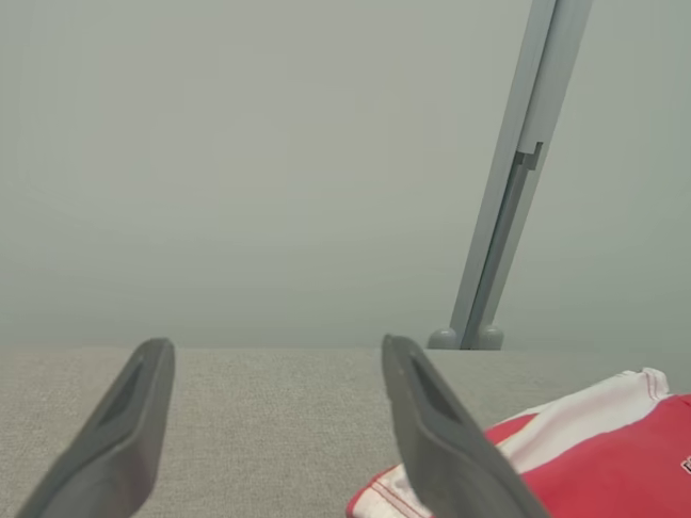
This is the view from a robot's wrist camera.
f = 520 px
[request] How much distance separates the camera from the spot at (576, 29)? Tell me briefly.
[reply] The camera depth at the spot at (576, 29) is 66.5 centimeters.
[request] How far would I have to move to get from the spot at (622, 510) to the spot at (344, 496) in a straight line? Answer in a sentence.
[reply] The direct distance between the spot at (622, 510) and the spot at (344, 496) works out to 13.9 centimeters.
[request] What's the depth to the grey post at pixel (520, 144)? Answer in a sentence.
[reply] From where the picture was taken, the grey post at pixel (520, 144) is about 70.5 centimeters away.
